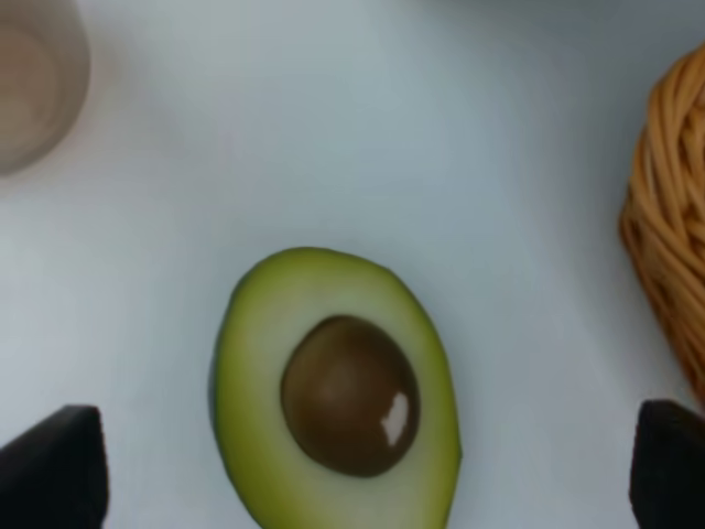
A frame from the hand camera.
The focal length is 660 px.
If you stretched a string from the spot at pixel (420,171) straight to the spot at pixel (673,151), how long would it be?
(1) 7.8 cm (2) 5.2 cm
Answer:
(1) 7.8 cm
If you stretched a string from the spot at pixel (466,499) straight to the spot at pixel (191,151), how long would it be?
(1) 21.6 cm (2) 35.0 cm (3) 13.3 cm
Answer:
(3) 13.3 cm
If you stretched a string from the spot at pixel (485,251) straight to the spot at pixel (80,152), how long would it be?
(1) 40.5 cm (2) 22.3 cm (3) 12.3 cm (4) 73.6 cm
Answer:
(3) 12.3 cm
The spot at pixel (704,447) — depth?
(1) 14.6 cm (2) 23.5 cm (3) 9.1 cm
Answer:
(3) 9.1 cm
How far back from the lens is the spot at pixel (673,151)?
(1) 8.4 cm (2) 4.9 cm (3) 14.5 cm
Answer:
(3) 14.5 cm
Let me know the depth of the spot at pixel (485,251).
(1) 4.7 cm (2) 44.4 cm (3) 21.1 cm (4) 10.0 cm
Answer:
(3) 21.1 cm
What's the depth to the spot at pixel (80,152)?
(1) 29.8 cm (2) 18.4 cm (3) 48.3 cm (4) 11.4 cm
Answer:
(2) 18.4 cm
